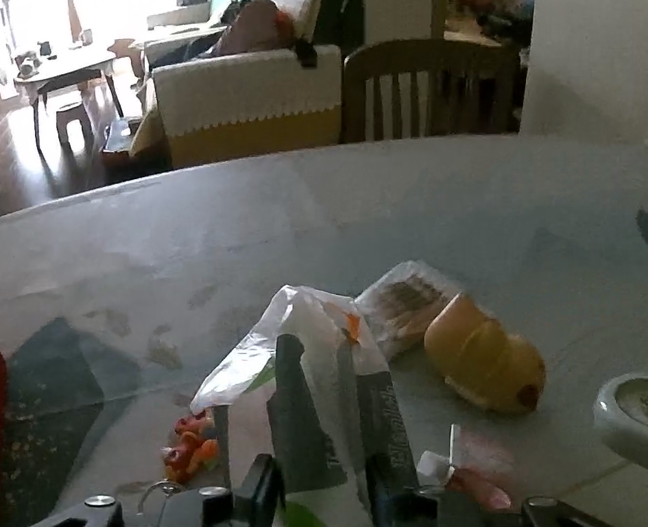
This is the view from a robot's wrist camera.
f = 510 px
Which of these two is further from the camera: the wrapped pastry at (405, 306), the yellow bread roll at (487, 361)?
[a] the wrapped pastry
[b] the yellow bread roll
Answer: [a] the wrapped pastry
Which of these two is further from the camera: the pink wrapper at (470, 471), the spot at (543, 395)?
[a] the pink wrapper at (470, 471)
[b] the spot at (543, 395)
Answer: [b] the spot at (543, 395)
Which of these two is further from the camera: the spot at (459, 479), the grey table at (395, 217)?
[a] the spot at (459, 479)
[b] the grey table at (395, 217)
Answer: [b] the grey table at (395, 217)
